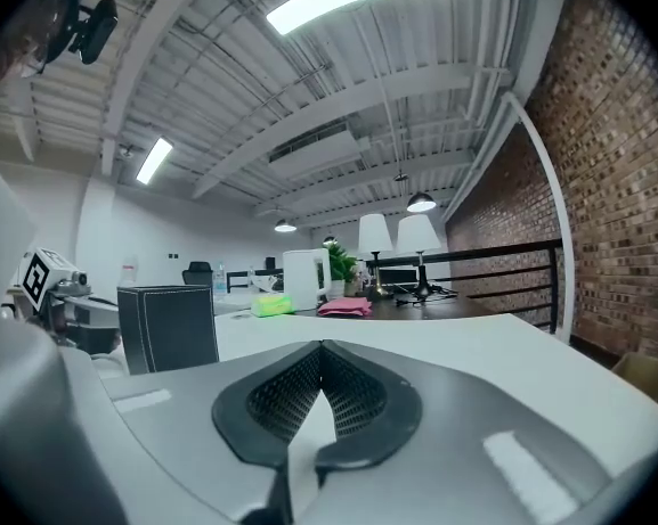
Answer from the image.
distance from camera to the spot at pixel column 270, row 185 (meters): 3.64
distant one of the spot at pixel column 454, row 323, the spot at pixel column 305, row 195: spot at pixel column 305, row 195
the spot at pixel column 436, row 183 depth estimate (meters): 3.80
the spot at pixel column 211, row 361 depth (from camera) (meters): 0.17
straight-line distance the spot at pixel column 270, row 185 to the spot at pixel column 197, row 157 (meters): 1.68
